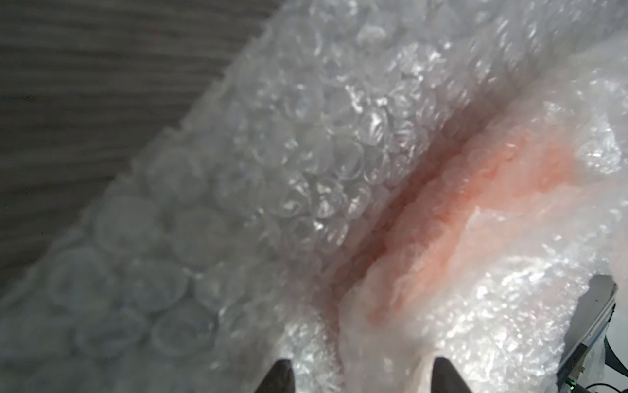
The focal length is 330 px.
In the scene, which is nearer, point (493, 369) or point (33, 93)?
point (33, 93)

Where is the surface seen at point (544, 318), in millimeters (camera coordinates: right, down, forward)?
(92, 45, 120)

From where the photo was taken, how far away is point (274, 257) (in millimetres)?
87

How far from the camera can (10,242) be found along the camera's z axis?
6.0 cm

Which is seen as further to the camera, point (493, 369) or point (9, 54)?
point (493, 369)

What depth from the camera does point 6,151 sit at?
0.056 m

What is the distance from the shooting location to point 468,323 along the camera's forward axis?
0.103 m

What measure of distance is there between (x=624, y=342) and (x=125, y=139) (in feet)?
2.907

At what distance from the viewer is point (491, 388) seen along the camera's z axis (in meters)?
0.117

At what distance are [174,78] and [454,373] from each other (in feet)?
0.301

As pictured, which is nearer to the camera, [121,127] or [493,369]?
[121,127]

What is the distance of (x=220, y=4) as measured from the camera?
66mm

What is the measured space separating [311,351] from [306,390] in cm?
1.4

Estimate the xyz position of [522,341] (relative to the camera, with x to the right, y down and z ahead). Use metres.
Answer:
(0.082, 0.053, 0.118)

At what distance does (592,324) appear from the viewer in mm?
490

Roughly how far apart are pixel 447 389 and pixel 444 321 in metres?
0.025

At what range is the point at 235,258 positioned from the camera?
0.082 m

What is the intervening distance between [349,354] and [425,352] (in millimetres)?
24

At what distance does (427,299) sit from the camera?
9.9cm

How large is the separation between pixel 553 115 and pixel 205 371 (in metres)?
0.129

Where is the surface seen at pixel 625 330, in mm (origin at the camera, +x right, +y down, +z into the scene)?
(623, 252, 580)
